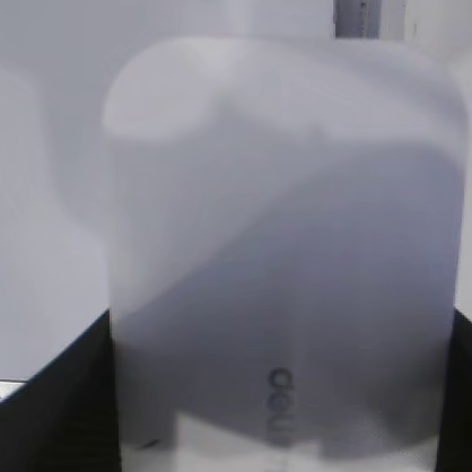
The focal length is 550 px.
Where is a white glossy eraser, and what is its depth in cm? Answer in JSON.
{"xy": [281, 252], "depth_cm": 10.7}
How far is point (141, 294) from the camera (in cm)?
10.8
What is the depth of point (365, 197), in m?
0.106
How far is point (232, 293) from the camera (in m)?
0.108
